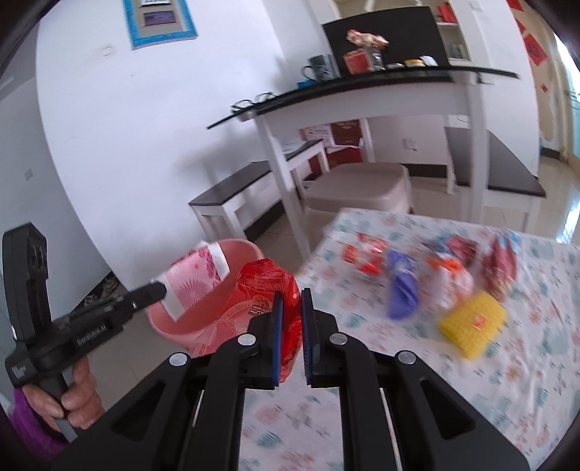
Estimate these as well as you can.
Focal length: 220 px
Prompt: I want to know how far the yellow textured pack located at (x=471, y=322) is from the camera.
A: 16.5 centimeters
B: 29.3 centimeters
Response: A

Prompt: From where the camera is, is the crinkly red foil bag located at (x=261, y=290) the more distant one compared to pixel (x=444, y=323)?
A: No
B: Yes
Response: A

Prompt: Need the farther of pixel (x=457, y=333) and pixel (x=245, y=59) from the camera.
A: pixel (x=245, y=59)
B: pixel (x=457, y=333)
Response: A

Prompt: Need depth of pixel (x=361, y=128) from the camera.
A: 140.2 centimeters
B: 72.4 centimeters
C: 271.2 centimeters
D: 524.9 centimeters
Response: A

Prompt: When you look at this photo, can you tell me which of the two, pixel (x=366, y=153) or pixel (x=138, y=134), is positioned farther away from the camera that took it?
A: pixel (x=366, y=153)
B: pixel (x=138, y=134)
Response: A

